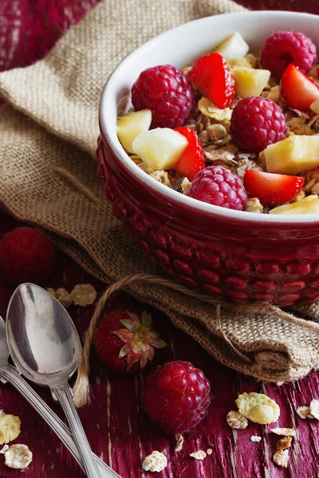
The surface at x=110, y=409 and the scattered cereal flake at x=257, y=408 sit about 4.9 centimetres from each other.
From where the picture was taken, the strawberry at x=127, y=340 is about 35.2 centimetres away.
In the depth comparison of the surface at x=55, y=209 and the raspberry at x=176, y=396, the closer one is the raspberry at x=176, y=396.
